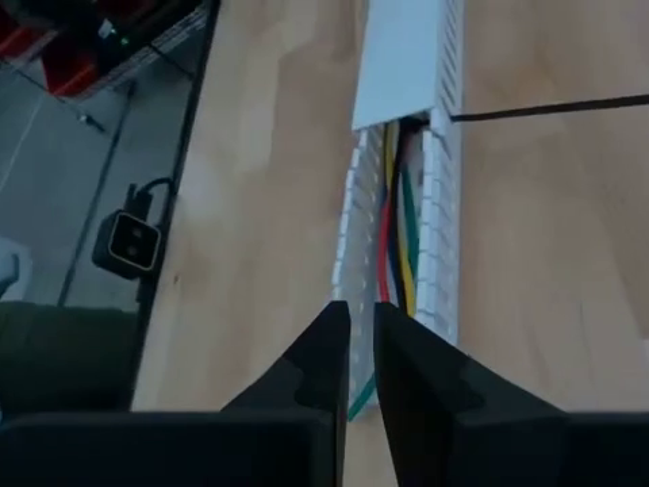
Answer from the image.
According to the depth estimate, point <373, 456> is 21.7 centimeters from the camera.
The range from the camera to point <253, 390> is 6.4 centimeters.
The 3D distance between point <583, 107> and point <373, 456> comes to 21.8 centimeters.
